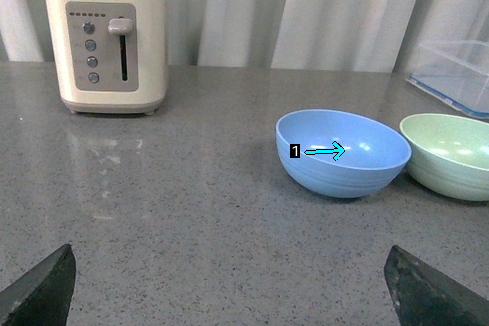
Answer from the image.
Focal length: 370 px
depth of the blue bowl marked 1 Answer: 17.4 inches
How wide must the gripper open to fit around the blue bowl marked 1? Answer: 4.7 inches
